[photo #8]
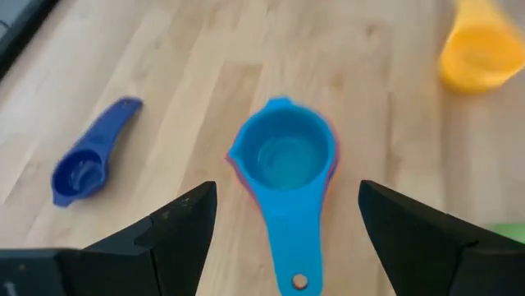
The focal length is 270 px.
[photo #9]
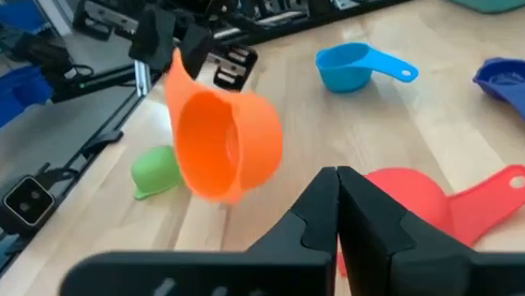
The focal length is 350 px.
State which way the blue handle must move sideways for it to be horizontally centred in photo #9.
Left

